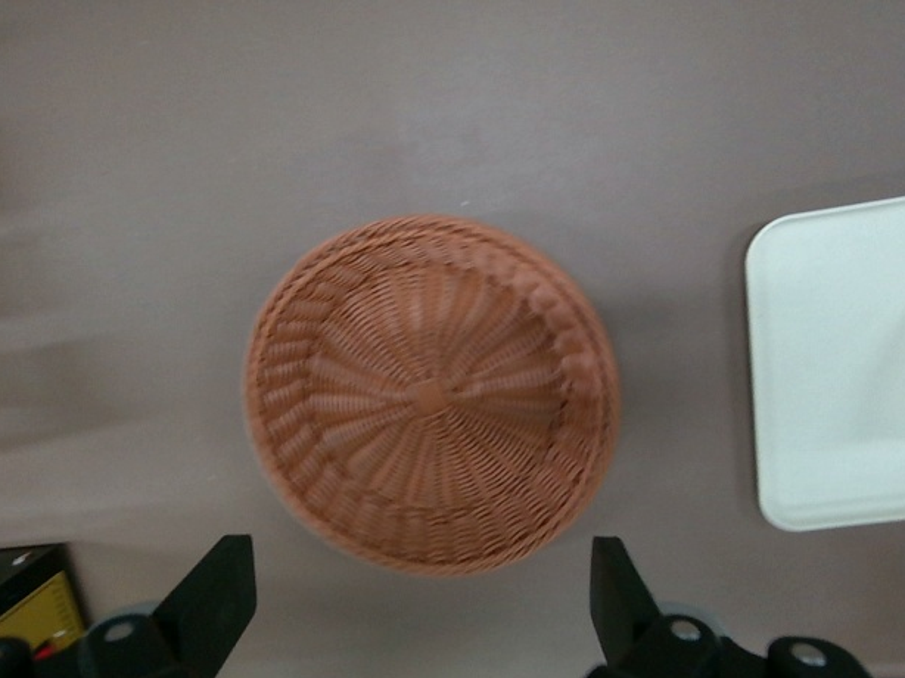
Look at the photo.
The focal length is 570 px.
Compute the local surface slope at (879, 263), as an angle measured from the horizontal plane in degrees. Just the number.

0

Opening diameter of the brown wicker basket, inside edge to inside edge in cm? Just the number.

27.5

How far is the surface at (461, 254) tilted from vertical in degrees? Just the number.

27

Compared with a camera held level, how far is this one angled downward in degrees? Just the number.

77

